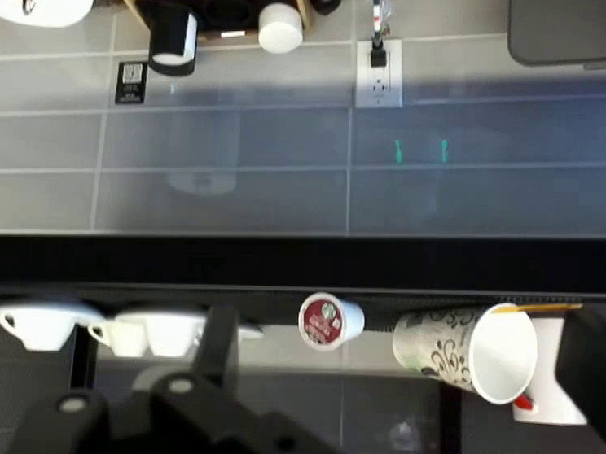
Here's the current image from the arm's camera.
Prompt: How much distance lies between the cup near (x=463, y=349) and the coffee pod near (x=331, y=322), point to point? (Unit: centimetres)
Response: around 11.4 cm

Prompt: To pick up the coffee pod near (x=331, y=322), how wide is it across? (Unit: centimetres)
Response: around 5.7 cm

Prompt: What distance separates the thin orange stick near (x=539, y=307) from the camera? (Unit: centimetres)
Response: around 51.3 cm

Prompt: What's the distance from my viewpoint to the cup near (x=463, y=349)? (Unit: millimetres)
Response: around 507 mm

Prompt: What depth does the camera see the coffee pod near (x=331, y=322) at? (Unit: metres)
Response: around 0.512 m

